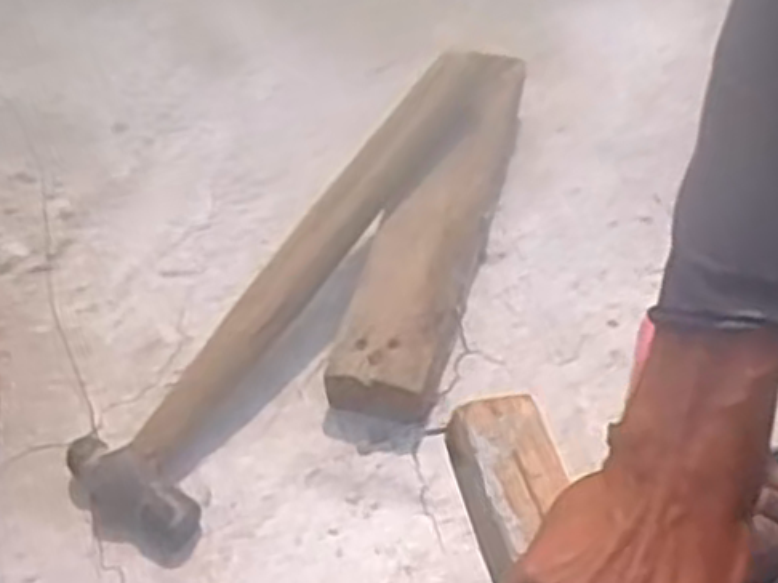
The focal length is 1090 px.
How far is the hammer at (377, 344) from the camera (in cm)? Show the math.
Edges: (526, 67), (100, 518)
Physical size parallel to the image plane ≈ 35.9 cm
Size in the image = √((526 − 100)² + (518 − 67)²) = 620 px
Distance = focal length × physical size ÷ size in the image = 1090 × 35.9 ÷ 620 = 63.1 cm
